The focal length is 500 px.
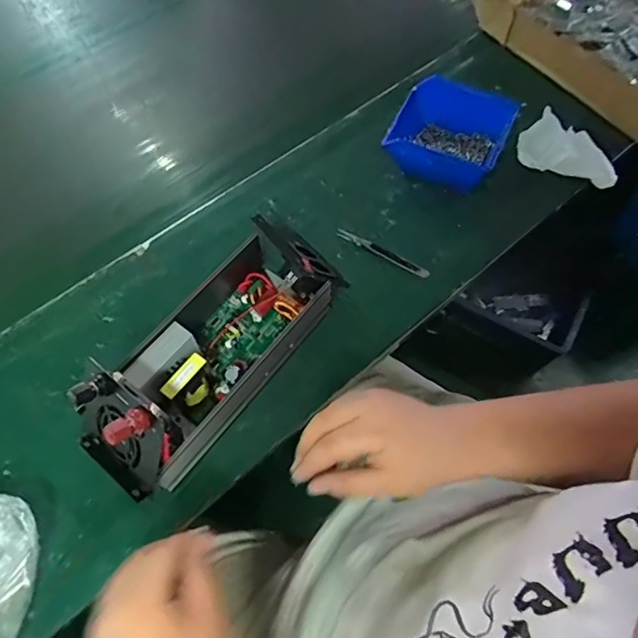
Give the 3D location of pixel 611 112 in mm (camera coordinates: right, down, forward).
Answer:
(382, -269, 656)

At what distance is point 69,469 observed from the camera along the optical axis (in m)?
0.476

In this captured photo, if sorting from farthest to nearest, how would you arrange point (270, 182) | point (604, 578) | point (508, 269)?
point (508, 269) > point (270, 182) > point (604, 578)

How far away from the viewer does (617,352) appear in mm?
1405

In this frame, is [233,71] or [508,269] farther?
[233,71]

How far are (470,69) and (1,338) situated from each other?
30.22 inches

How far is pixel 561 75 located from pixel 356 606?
66.9 centimetres

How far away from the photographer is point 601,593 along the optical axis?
254mm

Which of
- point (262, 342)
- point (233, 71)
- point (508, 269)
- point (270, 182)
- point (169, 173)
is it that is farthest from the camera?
point (169, 173)

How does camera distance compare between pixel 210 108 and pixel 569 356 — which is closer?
pixel 569 356

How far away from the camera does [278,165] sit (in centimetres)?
62.2

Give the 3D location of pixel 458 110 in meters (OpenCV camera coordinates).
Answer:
(0.183, -0.273, 0.659)

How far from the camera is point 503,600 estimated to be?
30.3 centimetres

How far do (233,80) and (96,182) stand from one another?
0.701 metres

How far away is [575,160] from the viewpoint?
62.9 centimetres

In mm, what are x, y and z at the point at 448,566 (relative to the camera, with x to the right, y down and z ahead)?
(95, 182, 371)

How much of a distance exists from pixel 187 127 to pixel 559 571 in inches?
92.54

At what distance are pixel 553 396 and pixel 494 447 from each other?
0.083 meters

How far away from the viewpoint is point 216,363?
1.675 feet

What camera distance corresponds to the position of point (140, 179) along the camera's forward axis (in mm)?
2077

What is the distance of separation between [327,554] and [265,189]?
1.359ft

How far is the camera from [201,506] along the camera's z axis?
458 mm

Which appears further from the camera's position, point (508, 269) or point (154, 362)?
point (508, 269)
